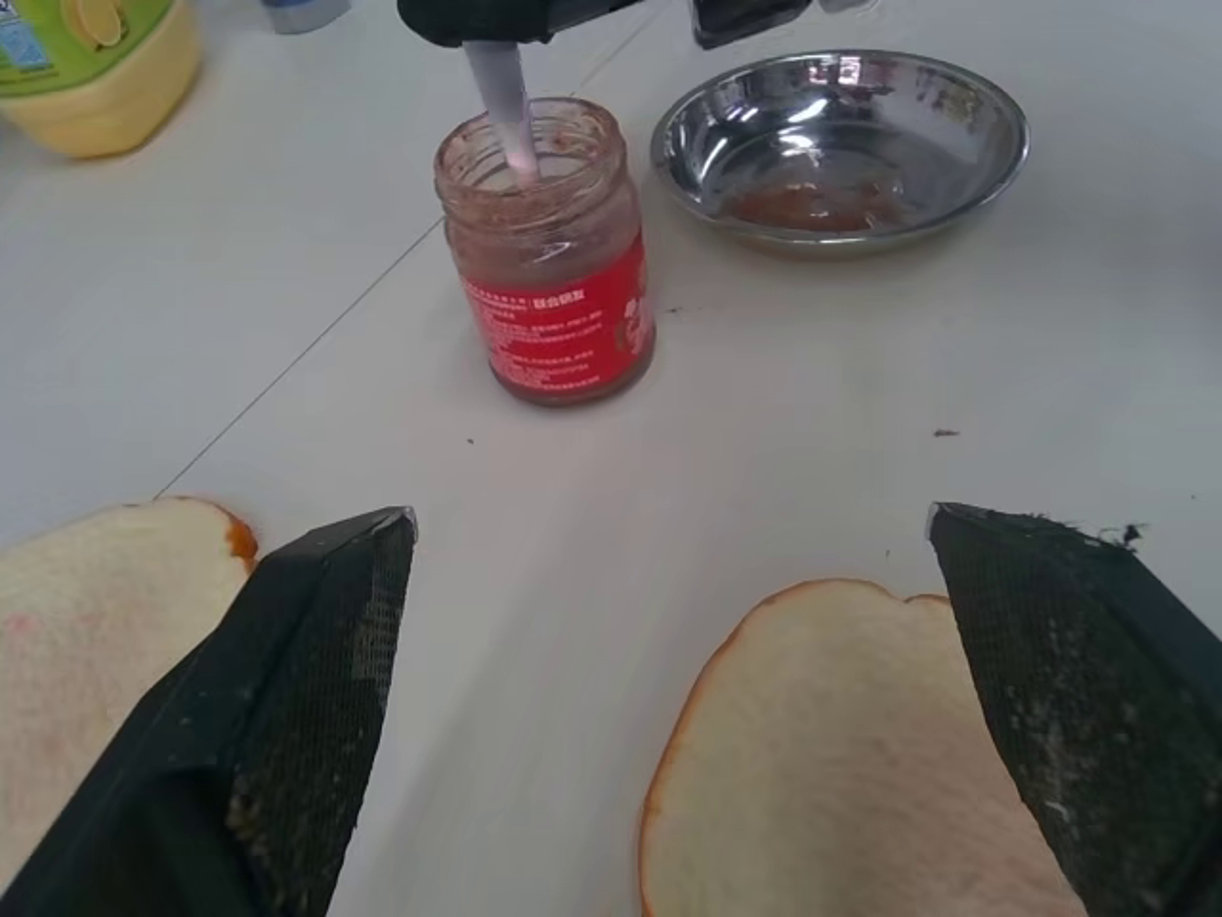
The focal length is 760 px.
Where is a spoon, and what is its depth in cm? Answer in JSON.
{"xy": [501, 104], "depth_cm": 19.9}
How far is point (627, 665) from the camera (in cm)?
18.8
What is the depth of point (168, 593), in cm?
20.5
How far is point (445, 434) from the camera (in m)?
0.248
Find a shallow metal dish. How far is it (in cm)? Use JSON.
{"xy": [841, 144], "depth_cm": 31.5}
